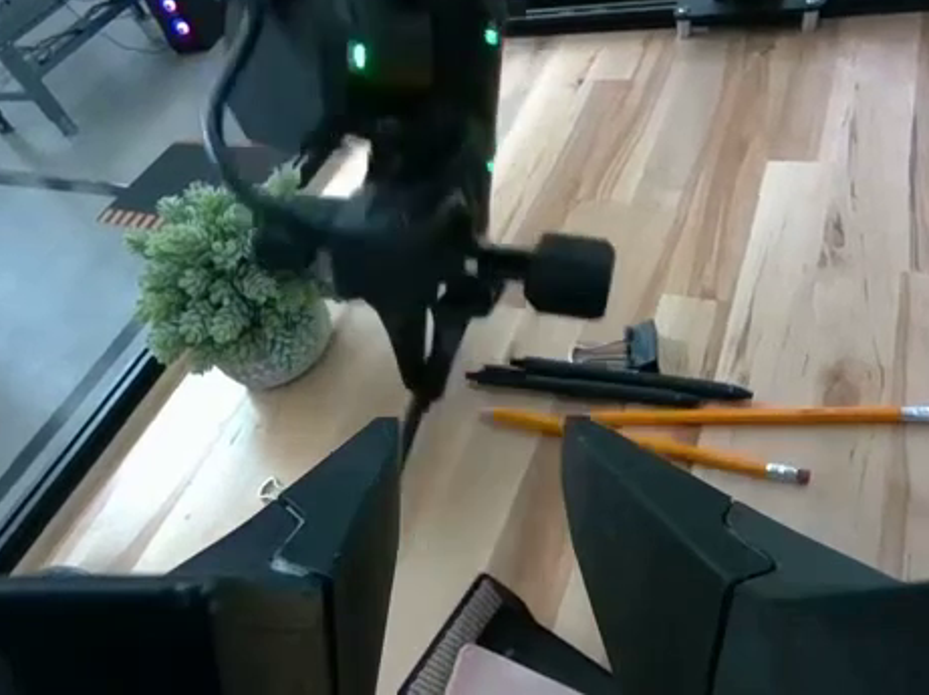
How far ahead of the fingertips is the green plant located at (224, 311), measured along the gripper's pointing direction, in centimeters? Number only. 28.3
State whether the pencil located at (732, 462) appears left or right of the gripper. right
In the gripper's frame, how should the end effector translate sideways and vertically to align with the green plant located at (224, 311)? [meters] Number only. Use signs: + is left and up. +0.139, -0.065
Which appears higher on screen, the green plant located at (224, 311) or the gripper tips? the green plant located at (224, 311)
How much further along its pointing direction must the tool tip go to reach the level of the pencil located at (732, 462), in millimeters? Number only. 206
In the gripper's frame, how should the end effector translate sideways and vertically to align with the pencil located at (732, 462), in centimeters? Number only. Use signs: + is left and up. -14.8, -12.5
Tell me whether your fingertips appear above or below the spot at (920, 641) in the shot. above
